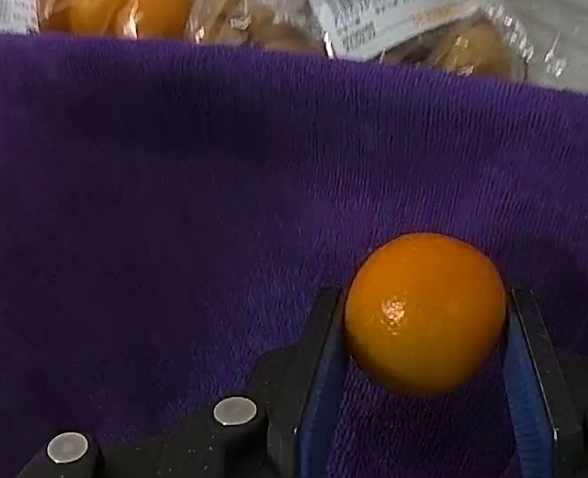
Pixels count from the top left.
<question>Estimate the distance from the camera to the point at 572,196. Give it in millimeters.</question>
<answer>125 millimeters</answer>
<question>Which is nearer to us in this shot, the point at 5,292 or the point at 480,167?</question>
<answer>The point at 480,167</answer>
<question>How far apart, point to point, are the point at 586,402 and the point at 198,190? Give it in millimeters.</question>
<answer>130 millimeters</answer>
<question>What's farther from the viewpoint: the point at 586,402 or the point at 274,119?</question>
<answer>The point at 274,119</answer>
<question>Compute the depth of the point at 198,190 in camera coordinates. Give it in millimeters.</question>
<answer>175 millimeters</answer>
